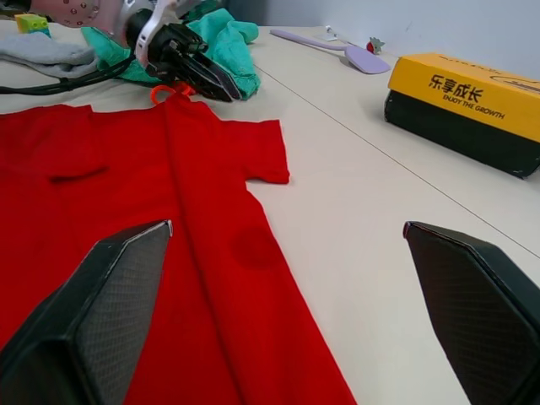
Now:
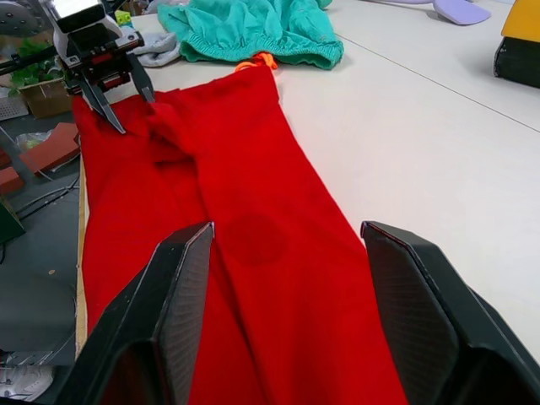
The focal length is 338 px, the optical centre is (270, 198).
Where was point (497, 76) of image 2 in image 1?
[387, 121]
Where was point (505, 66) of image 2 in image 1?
[393, 113]
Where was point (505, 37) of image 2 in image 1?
[391, 90]
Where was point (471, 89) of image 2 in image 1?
[365, 130]
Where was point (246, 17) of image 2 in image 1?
hidden
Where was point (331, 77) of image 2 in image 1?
[245, 107]
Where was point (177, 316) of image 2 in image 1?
on the gripper
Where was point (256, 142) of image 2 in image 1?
[162, 164]
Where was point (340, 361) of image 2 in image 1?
[209, 377]
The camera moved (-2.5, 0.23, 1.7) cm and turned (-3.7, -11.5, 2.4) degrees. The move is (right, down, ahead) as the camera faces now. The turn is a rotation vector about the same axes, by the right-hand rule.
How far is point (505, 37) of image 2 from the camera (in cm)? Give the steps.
Same point in image 1: (391, 90)
Lens distortion: small
Corrected for the turn = (391, 90) rotated by (3.7, 11.5, -2.4) degrees = (473, 46)
Shift in x = 473 - 505 = -32 px
Pixels from centre = 473 - 270 = 203 px
Depth = (focal length * move right - pixels from centre * move ahead) / shift = (338 * (-2.5) - 203 * 1.7) / (-32) = (-845 - 345.1) / (-32) = -1190.1 / (-32) = 37.2 cm
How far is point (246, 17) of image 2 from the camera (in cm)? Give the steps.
Same point in image 1: hidden, so can't triangulate
Estimated depth ~ 47.0 cm
